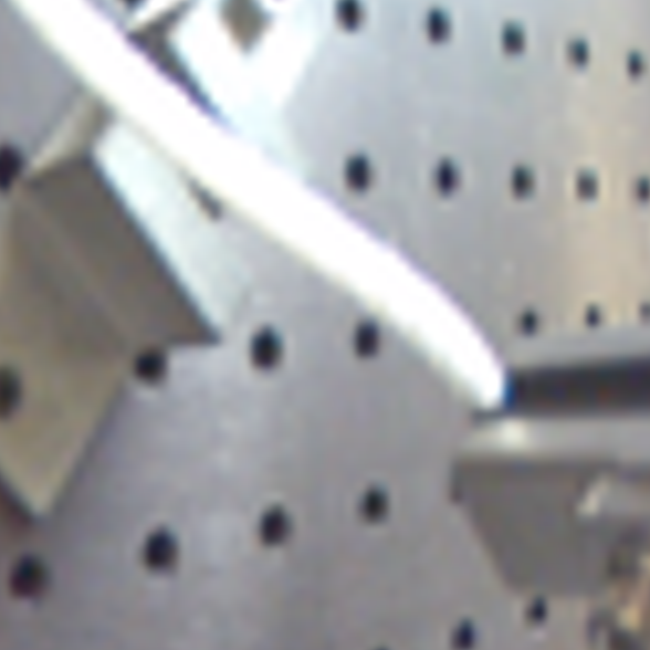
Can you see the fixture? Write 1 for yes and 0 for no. 1
